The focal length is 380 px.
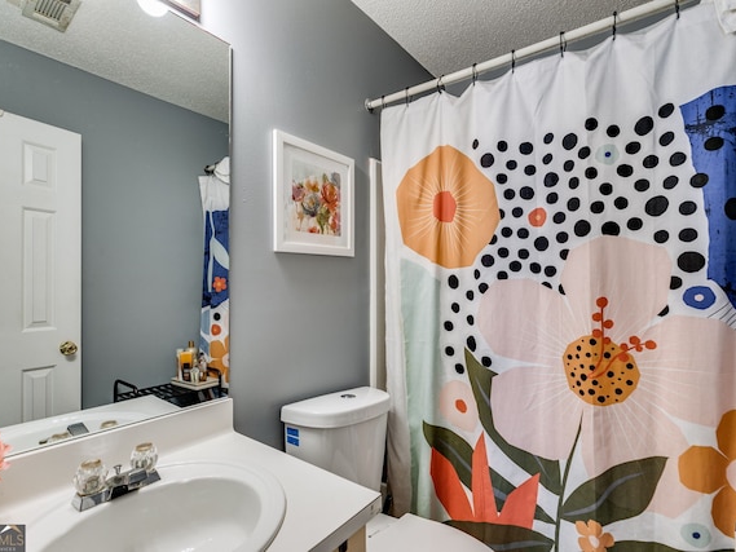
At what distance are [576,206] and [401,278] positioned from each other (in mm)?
663

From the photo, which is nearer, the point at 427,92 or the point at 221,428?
the point at 221,428

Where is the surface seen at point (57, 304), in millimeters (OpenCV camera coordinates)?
(-655, 60, 771)

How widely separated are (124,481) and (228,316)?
1.50 feet

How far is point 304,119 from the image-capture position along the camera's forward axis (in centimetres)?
133

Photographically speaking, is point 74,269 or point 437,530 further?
point 437,530

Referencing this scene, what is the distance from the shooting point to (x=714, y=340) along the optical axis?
3.44ft

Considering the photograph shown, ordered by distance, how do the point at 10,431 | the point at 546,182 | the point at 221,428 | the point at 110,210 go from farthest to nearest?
the point at 546,182 → the point at 221,428 → the point at 110,210 → the point at 10,431

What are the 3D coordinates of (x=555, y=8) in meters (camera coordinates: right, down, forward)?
(0.80, -1.14, 1.62)

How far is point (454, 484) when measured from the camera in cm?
143

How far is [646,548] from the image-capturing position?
1.14 m

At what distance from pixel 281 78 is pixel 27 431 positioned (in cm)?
117

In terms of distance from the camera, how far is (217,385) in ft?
3.48

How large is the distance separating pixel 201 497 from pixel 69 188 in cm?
73

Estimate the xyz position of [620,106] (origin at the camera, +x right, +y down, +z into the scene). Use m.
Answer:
(0.77, -0.52, 1.17)

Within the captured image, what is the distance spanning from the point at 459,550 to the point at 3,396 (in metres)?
1.22

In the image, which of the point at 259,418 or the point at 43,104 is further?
the point at 259,418

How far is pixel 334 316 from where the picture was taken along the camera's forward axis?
145 cm

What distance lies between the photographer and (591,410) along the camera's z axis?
3.91ft

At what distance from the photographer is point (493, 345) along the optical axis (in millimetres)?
1362

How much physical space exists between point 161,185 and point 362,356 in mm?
1009

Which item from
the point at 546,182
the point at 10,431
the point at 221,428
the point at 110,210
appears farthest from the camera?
the point at 546,182

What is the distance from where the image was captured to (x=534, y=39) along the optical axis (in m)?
1.84
